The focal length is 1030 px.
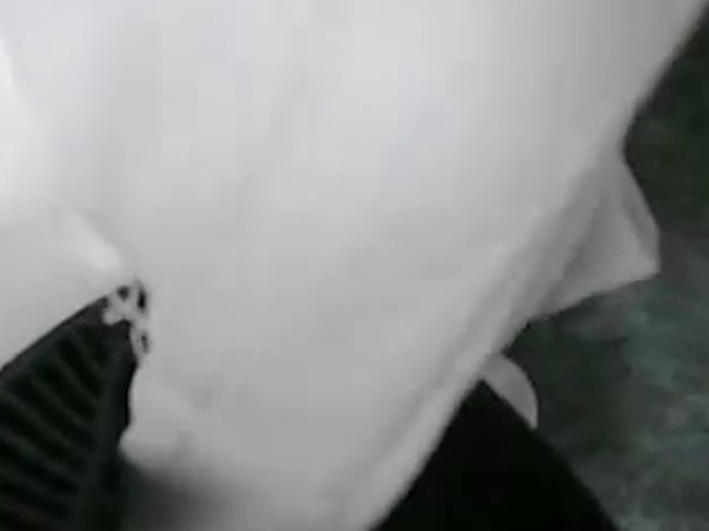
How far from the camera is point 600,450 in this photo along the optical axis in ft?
0.431

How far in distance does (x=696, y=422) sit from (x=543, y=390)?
19 mm

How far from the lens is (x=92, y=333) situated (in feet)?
0.375

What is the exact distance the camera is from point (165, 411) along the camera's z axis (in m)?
0.108

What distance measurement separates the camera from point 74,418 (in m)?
0.103

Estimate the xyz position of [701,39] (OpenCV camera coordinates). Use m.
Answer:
(0.032, -0.021, 0.098)

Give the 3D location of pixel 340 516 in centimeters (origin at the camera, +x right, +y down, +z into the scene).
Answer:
(-0.1, 2.3, 9.9)

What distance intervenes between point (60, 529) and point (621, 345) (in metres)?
0.065

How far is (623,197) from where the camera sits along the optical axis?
0.109m

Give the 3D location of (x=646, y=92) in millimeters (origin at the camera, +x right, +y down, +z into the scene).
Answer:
(28, -16, 99)

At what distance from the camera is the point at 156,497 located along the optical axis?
0.107 meters

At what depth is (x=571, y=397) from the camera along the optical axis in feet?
0.414

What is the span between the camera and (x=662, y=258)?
0.114 metres

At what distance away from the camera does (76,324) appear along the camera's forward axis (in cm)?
11.4
